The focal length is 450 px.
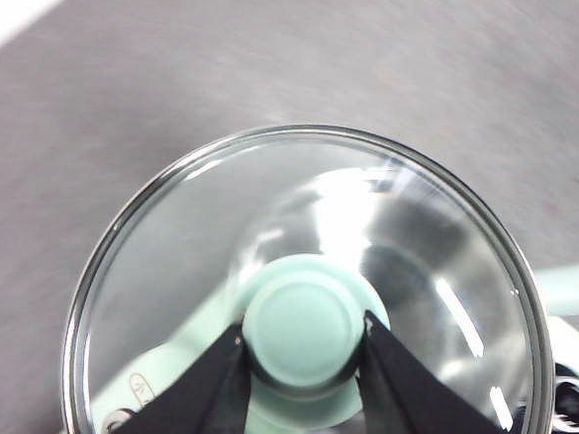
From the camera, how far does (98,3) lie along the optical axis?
1.622 feet

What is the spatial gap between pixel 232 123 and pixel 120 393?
0.323m

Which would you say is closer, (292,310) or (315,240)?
(292,310)

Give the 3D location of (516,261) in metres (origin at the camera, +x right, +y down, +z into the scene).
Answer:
(0.077, 0.015, 0.151)

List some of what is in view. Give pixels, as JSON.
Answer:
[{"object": "glass lid", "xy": [179, 270]}]

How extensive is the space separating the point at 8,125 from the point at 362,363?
46.4cm

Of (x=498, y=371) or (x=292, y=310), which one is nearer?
(x=292, y=310)

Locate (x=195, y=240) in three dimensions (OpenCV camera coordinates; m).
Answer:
(-0.033, 0.008, 0.159)

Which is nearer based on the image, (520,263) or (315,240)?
(520,263)

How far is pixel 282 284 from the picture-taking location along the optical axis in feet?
0.367

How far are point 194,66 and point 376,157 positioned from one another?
343mm

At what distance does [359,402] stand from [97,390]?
8.7 cm

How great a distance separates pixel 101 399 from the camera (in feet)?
0.491

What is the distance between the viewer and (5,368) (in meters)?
0.368

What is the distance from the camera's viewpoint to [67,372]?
5.84 inches

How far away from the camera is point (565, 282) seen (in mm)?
255

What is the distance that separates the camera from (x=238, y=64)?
460mm

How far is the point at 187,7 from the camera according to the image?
1.599 ft
